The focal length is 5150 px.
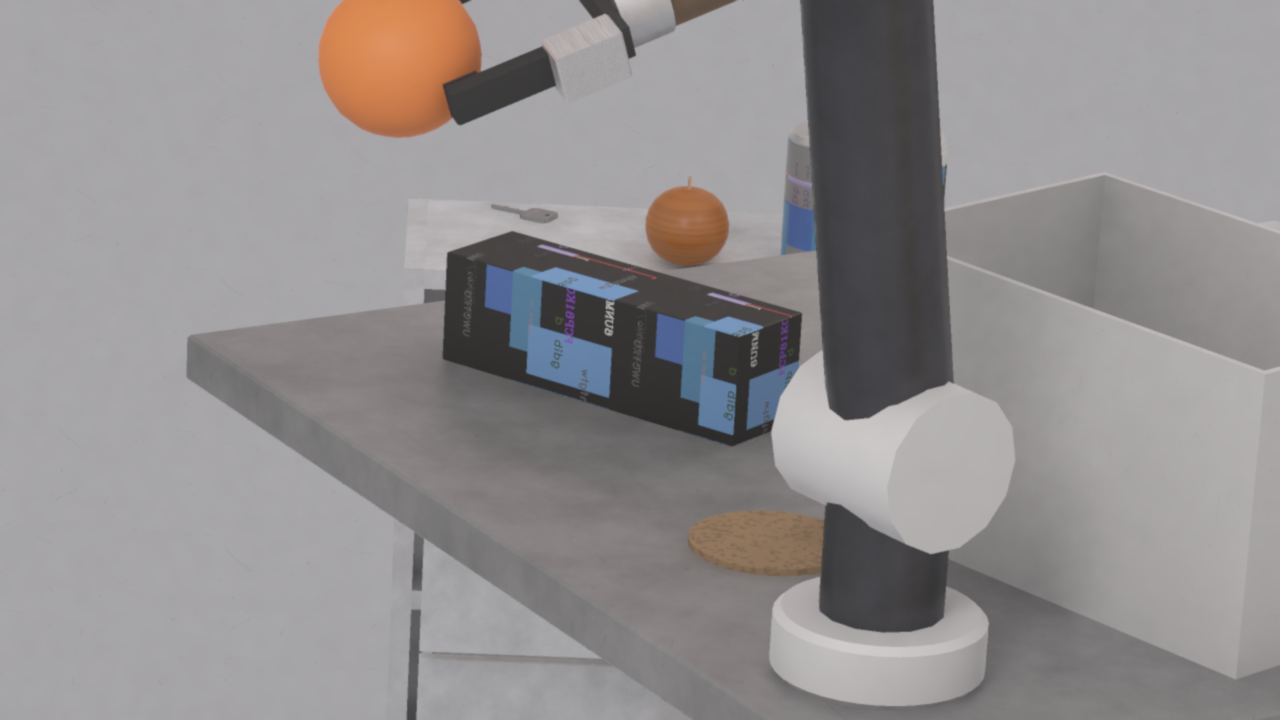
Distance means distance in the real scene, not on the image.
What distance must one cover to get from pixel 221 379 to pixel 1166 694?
0.71m

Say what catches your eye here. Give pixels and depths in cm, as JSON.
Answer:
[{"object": "box", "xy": [620, 336], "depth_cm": 305.0}]

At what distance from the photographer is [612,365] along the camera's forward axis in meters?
3.06

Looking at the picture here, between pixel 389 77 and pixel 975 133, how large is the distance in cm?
456.6

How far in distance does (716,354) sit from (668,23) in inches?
25.12

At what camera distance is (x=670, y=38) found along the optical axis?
7.26m

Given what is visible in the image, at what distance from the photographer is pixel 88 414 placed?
5637 millimetres

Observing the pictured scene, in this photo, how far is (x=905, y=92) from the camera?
2546 mm

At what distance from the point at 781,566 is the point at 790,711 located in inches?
7.76

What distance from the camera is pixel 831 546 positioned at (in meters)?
2.66

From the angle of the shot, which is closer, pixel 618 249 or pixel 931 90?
pixel 931 90

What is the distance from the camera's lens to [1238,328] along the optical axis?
9.625 ft

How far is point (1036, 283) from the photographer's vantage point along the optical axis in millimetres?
2976

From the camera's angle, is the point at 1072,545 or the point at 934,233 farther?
the point at 1072,545

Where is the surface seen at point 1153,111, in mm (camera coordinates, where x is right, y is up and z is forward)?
(701, 339, 7033)

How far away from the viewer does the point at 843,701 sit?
2646 millimetres

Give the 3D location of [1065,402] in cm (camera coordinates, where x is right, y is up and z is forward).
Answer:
(22.9, -2.3, 277.1)

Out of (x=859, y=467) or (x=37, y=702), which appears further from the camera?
(x=37, y=702)
